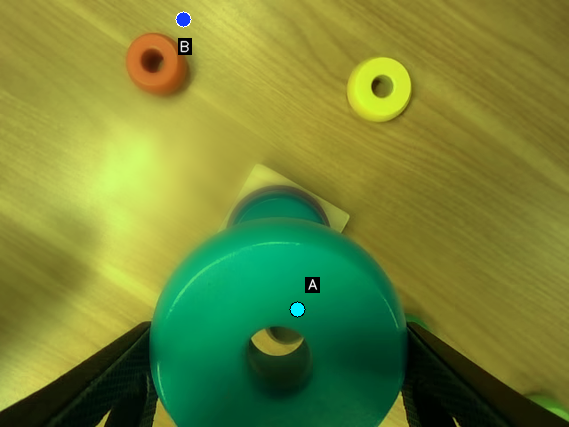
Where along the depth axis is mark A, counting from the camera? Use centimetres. About 7.7 centimetres from the camera.
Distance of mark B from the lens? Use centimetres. Depth: 26.5 centimetres.
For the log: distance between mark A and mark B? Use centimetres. That's roughly 26.7 centimetres.
